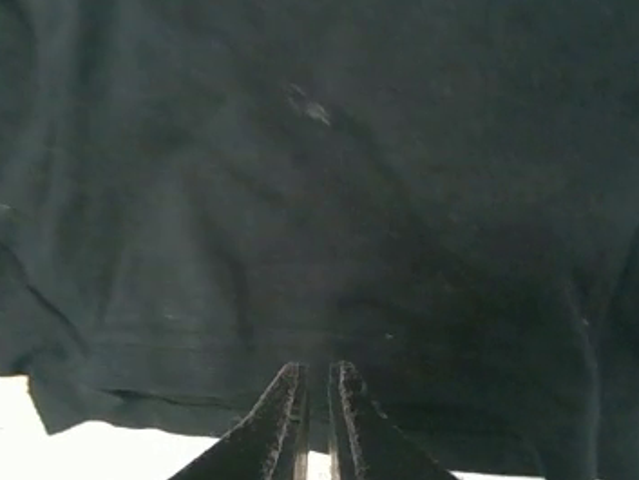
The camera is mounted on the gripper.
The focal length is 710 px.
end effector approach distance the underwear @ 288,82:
4.7 cm
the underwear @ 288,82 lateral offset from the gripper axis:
left 0.6 cm
